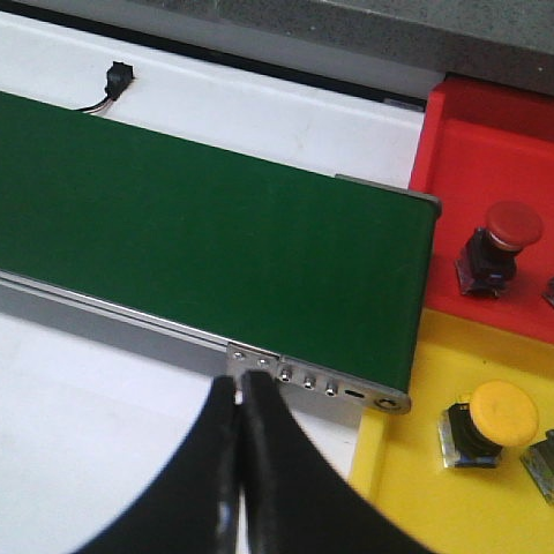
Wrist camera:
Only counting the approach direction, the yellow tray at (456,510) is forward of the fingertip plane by 18.2 centimeters.
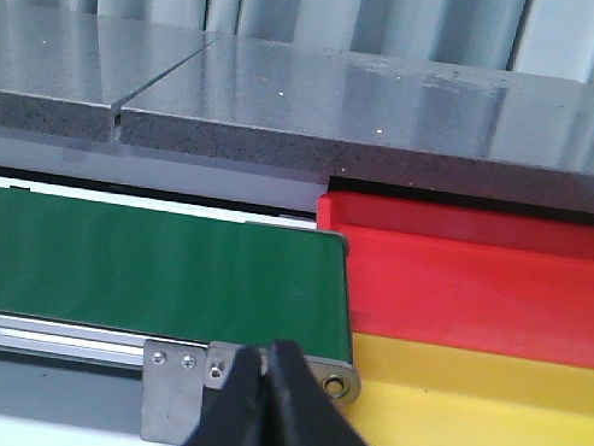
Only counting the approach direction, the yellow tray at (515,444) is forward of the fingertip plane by 19.6 centimeters.
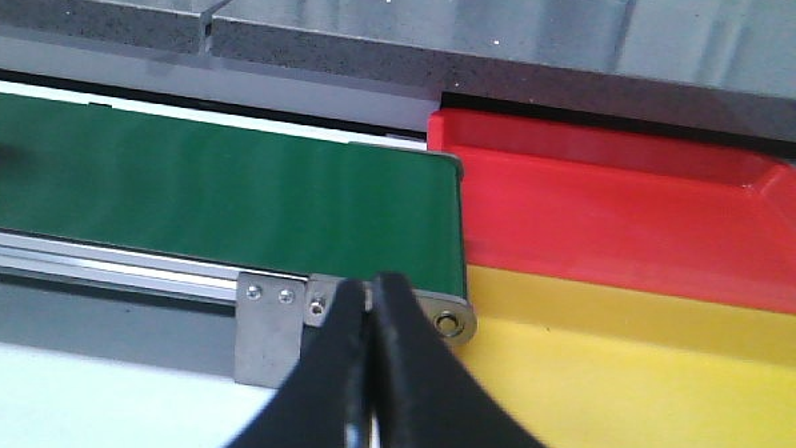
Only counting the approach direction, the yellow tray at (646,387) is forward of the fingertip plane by 19.7 centimeters.
